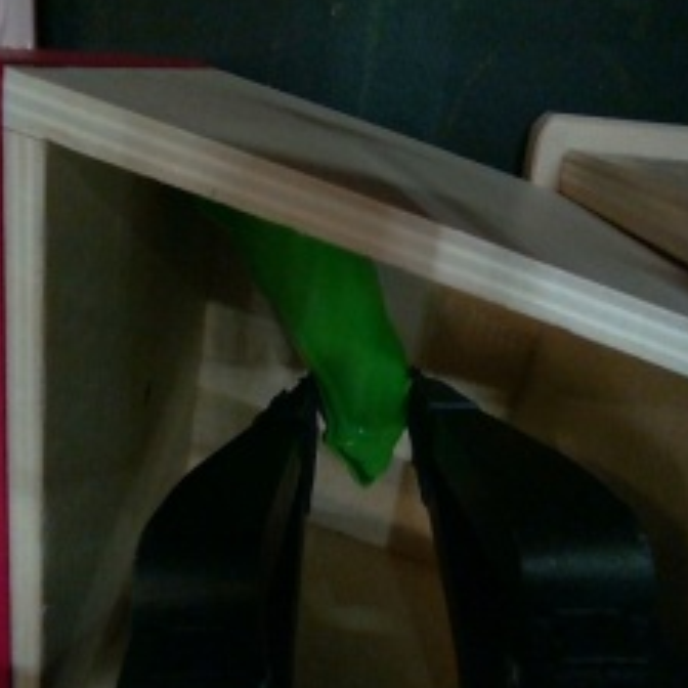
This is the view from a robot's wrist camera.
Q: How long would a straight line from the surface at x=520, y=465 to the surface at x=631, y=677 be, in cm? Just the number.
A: 2.8
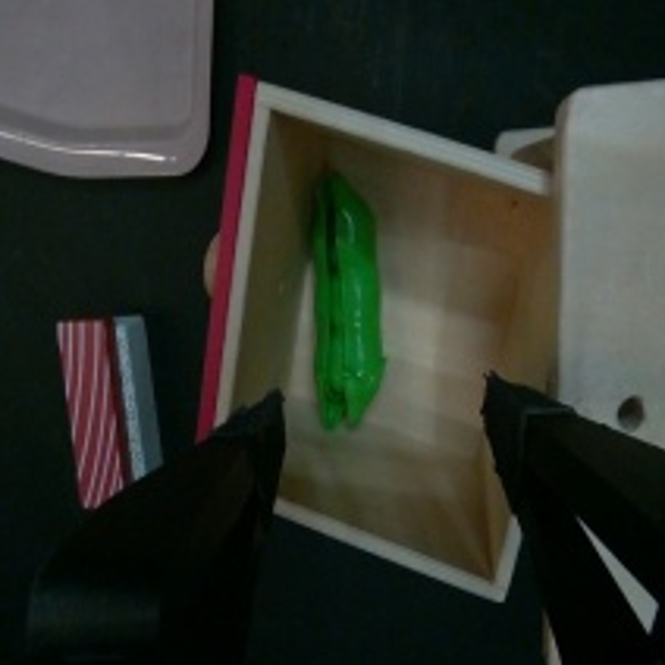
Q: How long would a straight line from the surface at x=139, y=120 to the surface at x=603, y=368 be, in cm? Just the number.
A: 22.9
